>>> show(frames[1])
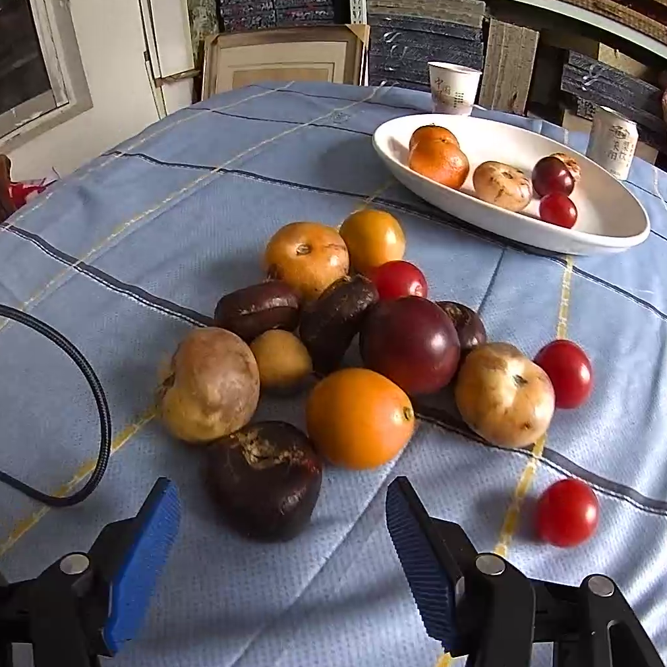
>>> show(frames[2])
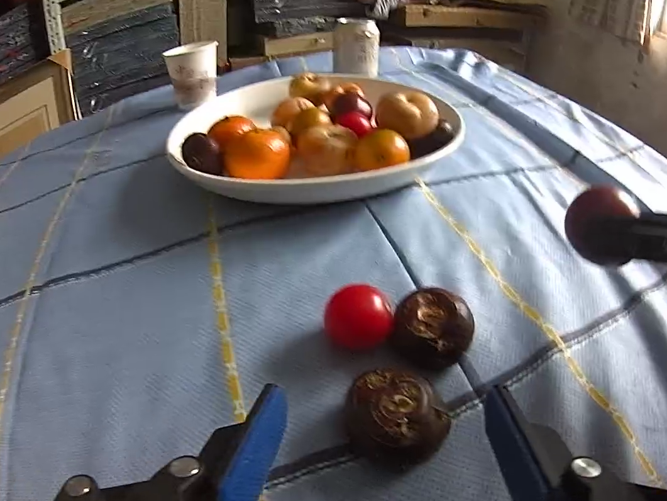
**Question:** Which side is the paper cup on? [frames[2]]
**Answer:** left

